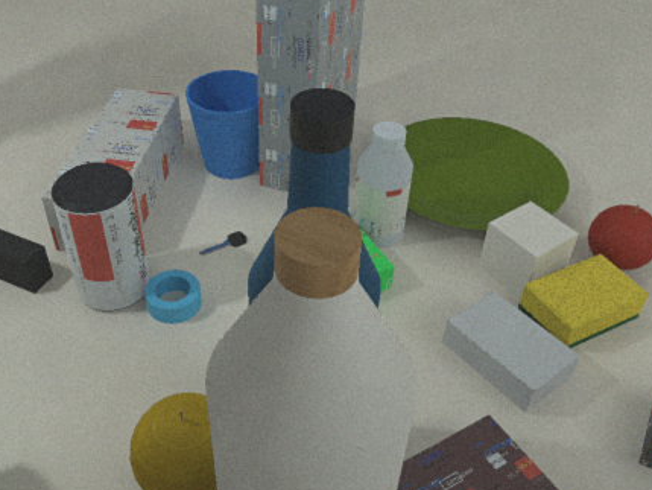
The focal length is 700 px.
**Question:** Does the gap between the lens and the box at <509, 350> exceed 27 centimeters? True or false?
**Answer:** True.

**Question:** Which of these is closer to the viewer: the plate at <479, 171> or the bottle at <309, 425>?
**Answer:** The bottle.

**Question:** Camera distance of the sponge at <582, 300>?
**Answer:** 61.6 centimeters.

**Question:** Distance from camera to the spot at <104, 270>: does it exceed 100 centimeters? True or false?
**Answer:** False.

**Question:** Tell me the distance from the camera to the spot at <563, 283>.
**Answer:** 63.0 centimeters.

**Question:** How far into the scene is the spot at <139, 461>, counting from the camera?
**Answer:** 45.5 centimeters.

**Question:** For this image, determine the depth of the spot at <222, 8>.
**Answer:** 110.4 centimeters.

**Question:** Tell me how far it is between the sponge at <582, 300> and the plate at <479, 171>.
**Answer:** 22.9 centimeters.

